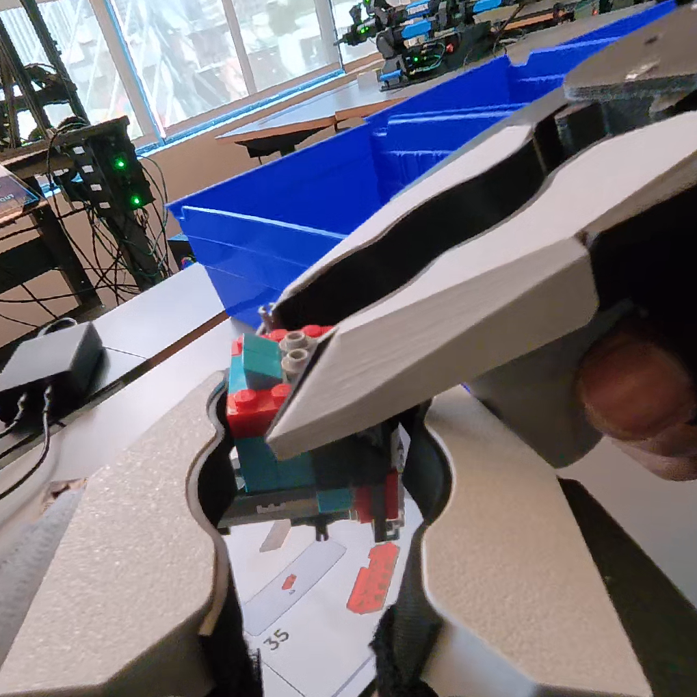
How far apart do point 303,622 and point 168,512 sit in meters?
0.142

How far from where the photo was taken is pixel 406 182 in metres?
0.523

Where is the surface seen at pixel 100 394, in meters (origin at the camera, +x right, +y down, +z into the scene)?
(-0.200, 0.040, 0.429)

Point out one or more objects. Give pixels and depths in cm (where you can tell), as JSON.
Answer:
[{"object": "blue bin", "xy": [297, 221]}, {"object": "cabled black adapter", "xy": [47, 369], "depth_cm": 41.7}]

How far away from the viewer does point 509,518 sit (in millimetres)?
85

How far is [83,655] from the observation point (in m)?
0.060

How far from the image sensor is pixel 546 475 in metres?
0.095

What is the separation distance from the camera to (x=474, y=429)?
106 millimetres

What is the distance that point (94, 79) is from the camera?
2.717m

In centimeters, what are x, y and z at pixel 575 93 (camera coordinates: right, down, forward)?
(5.6, -6.2, 15.3)

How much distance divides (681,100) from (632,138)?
15mm

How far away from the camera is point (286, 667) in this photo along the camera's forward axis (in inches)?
7.13

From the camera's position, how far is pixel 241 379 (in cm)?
11.9
